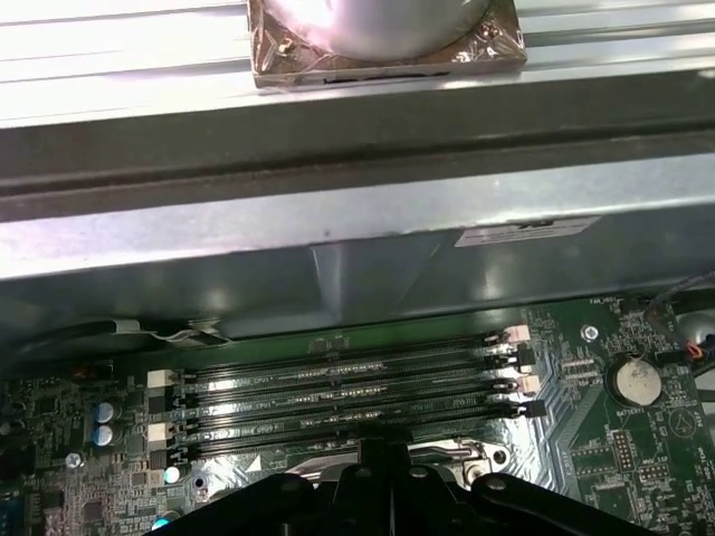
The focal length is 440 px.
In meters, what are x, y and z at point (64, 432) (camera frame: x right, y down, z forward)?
(-0.125, 0.068, 0.187)

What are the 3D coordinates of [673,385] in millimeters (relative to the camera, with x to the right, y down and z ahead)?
(144, 51, 200)

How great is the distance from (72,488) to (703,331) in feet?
0.990

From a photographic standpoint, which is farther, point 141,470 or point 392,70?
point 392,70

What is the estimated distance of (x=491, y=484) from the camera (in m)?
0.110

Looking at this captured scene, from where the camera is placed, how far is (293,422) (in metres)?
0.190

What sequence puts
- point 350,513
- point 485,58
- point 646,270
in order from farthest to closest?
1. point 485,58
2. point 646,270
3. point 350,513

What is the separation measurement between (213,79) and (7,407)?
19.6 cm

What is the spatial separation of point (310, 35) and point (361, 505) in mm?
241

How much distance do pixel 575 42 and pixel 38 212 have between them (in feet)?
1.021

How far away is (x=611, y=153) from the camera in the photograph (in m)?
0.057

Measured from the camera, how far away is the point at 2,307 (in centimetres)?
11.6

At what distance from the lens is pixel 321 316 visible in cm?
18.0

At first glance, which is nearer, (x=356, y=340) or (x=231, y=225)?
(x=231, y=225)

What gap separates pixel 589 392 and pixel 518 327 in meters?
0.049

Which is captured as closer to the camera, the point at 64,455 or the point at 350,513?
the point at 350,513

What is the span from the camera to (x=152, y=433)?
17.1cm

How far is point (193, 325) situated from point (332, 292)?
66 mm

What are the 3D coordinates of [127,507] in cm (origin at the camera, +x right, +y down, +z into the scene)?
(-9.5, 9.7, 18.0)

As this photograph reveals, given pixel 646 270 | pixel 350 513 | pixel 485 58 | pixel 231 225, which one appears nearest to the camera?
pixel 231 225

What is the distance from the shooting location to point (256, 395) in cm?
19.1

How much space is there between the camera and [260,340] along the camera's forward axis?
196mm

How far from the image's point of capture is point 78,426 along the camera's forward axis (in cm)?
18.8
